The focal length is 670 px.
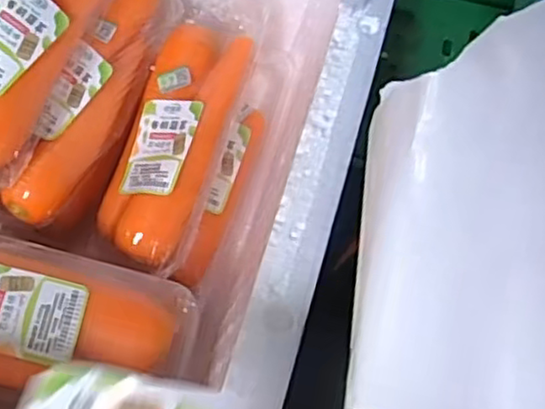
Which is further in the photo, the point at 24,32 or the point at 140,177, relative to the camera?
the point at 140,177

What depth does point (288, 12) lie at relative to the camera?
546 mm

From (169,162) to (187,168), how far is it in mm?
13

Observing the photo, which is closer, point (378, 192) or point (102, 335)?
point (378, 192)

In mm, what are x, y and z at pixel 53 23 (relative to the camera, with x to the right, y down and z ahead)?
(-148, -122, 429)

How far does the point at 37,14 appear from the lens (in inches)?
16.72

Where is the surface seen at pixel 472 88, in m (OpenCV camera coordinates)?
(0.040, -0.024, 0.148)

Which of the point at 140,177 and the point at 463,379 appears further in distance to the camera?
the point at 140,177

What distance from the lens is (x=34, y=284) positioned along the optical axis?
38.3 centimetres

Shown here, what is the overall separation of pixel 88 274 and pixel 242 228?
0.168 m

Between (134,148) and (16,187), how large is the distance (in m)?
0.100

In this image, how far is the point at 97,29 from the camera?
0.481 m

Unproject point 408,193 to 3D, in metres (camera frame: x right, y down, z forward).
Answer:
(0.028, -0.003, 0.151)

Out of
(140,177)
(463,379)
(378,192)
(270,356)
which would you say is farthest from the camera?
(140,177)

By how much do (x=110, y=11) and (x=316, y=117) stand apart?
21.2cm

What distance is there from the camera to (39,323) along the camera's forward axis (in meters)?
0.377

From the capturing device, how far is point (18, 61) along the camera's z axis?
41.2 cm

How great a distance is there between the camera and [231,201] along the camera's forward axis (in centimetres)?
53.1

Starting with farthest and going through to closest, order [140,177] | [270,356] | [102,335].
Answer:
[140,177]
[102,335]
[270,356]

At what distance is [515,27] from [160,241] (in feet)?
1.140

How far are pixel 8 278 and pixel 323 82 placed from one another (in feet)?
0.701

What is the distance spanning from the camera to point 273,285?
1.107 ft

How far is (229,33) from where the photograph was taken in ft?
1.855
